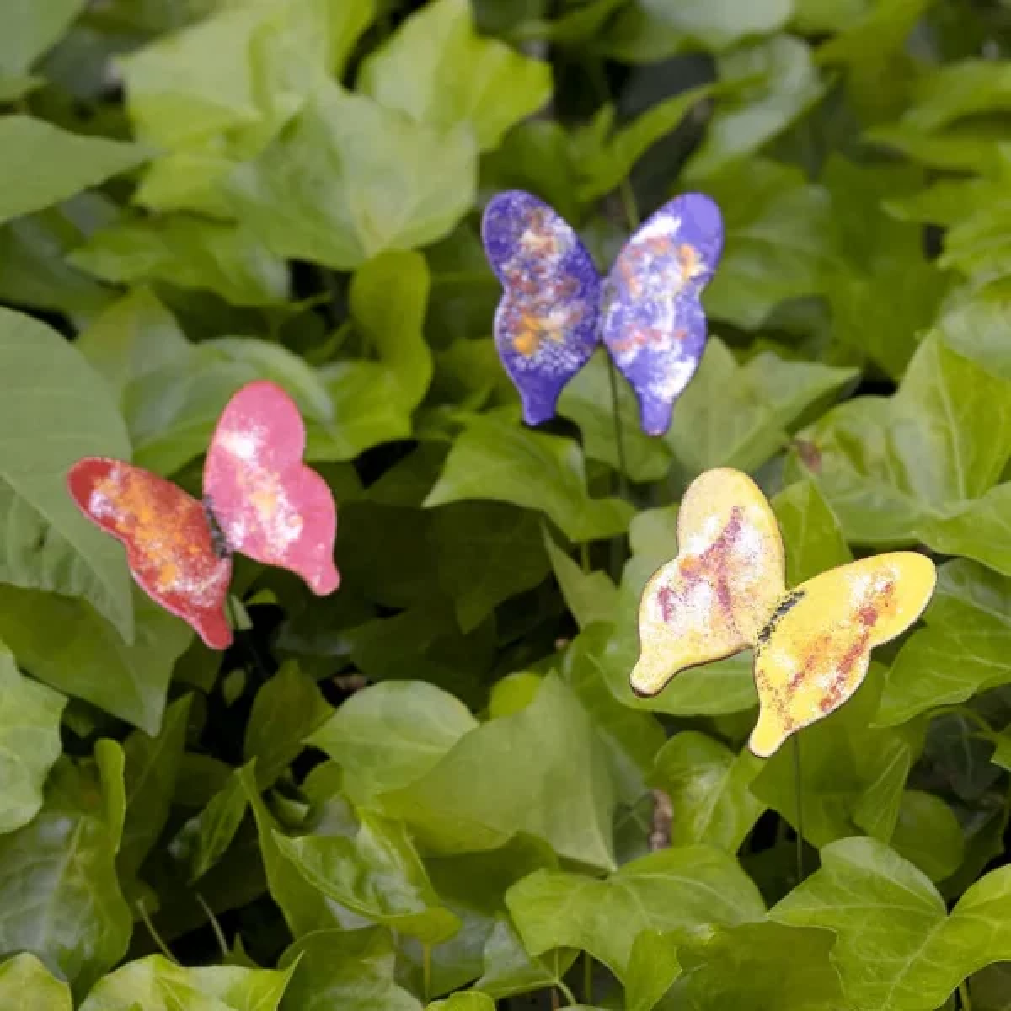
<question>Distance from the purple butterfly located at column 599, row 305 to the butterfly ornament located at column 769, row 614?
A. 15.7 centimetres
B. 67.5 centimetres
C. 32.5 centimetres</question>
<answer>A. 15.7 centimetres</answer>
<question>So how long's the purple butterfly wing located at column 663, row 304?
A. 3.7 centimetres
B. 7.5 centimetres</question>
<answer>B. 7.5 centimetres</answer>
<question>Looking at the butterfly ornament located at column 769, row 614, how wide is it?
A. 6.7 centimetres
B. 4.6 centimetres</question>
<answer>A. 6.7 centimetres</answer>
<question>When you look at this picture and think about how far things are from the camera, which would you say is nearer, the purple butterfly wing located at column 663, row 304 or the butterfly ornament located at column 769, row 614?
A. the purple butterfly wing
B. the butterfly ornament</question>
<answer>B. the butterfly ornament</answer>
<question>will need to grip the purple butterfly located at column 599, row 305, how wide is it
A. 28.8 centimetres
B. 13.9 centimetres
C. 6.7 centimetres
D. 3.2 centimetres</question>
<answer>C. 6.7 centimetres</answer>
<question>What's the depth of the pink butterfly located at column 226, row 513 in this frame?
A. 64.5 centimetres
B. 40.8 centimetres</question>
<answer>A. 64.5 centimetres</answer>
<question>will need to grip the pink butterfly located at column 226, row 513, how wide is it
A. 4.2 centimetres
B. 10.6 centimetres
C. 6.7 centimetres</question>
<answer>C. 6.7 centimetres</answer>
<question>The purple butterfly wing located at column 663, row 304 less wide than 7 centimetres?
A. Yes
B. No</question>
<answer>A. Yes</answer>
